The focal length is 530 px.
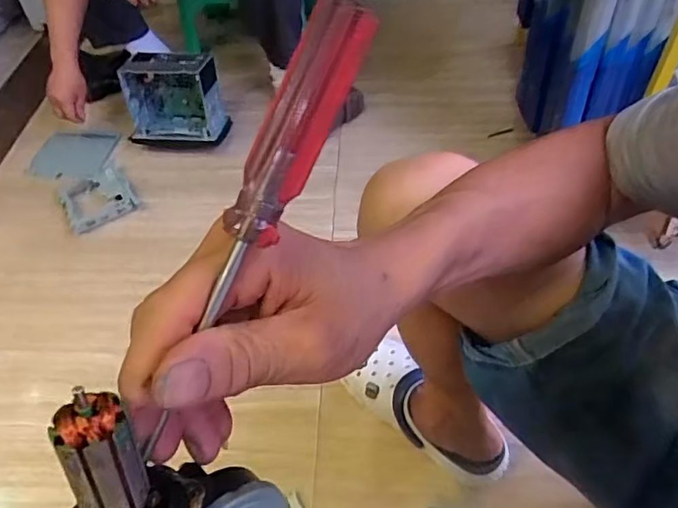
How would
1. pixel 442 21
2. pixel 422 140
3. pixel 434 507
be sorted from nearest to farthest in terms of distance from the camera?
pixel 434 507
pixel 422 140
pixel 442 21

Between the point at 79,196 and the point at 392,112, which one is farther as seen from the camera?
the point at 392,112

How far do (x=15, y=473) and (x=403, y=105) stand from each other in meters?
1.038

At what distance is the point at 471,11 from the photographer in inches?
59.69

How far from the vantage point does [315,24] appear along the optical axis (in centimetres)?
16.7

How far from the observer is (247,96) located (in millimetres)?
1242

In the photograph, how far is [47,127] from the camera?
123.7 centimetres

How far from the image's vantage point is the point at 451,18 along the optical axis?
1.520 metres

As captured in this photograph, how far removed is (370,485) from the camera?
724 mm

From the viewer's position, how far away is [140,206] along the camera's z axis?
1069 mm

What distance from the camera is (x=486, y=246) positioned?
30.0 cm

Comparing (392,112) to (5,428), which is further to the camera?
(392,112)

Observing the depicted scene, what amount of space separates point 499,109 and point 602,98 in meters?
0.415

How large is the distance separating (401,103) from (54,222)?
0.802 m

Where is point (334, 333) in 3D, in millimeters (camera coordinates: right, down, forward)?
(-2, 30, 204)

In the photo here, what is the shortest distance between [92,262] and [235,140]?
0.398 m

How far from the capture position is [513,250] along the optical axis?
321mm

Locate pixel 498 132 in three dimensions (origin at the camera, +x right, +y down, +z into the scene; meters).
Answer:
(0.347, -0.266, 1.166)

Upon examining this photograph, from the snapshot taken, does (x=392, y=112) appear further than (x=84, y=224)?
Yes

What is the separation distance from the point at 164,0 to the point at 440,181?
1389 mm

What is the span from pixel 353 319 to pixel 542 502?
64.2 cm

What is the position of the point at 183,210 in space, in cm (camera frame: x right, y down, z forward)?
(-30.6, -8.7, 105.5)

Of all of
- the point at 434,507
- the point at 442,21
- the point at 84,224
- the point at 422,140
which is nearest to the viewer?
the point at 434,507
